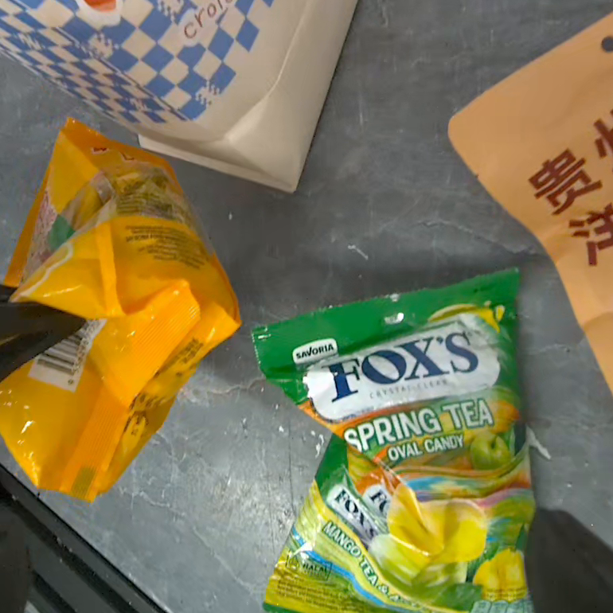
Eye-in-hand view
distance from the puffy yellow-orange packet @ column 113, row 259 to the glossy green packet @ column 405, row 547:
168 millimeters
the puffy yellow-orange packet @ column 113, row 259 est. width:
83 millimeters
camera depth of the puffy yellow-orange packet @ column 113, row 259:
225 millimeters
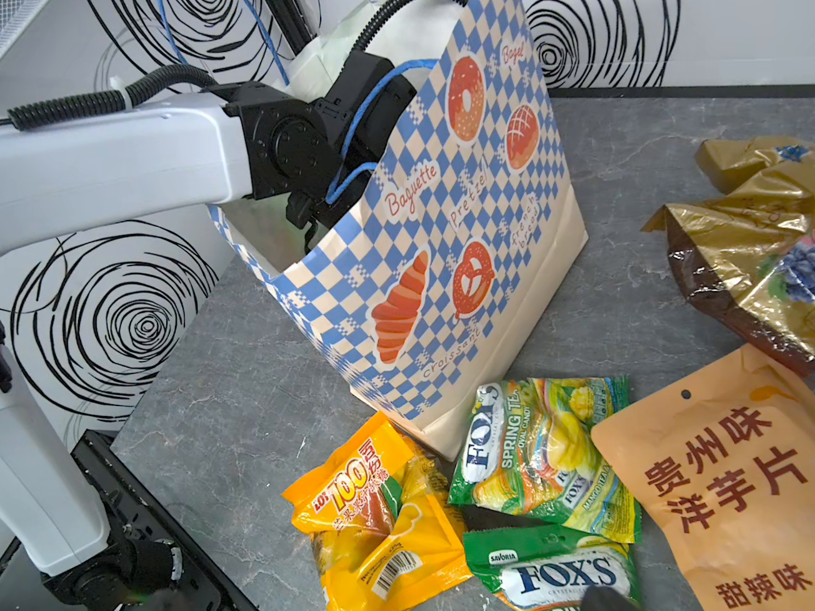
distance from the orange pouch @ column 377, row 518 to the cream checkered paper bag @ column 418, row 295:
195 millimeters
the orange pouch @ column 377, row 518 est. width:
135 millimeters
camera depth of the green snack pack @ column 535, row 469:
345 millimeters
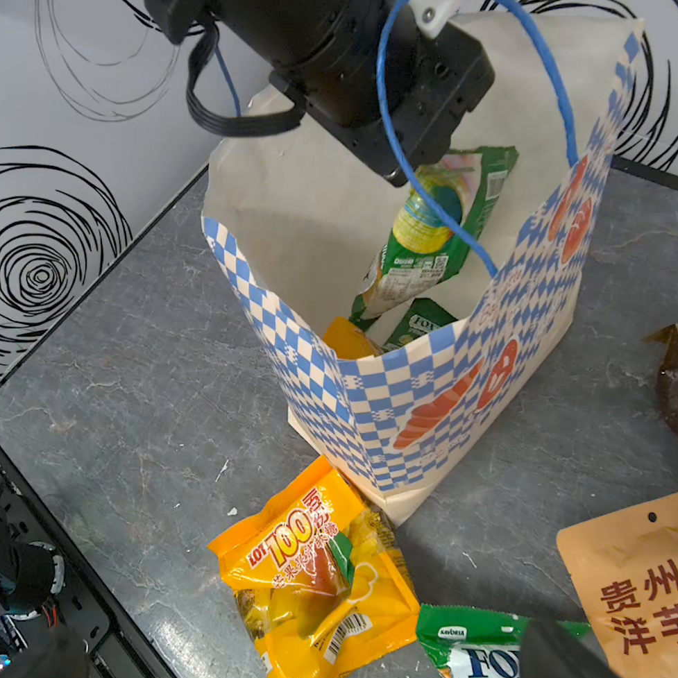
camera depth of the orange pouch @ column 313, row 572:
379 millimeters
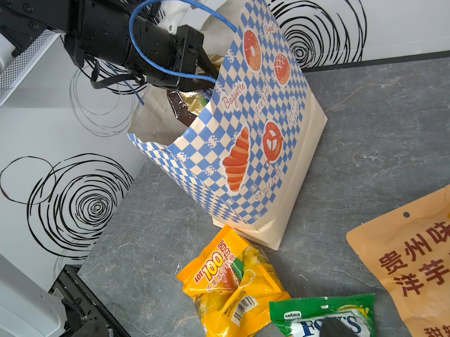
camera depth of the puffy yellow-orange packet @ column 244, row 272:
343 millimeters
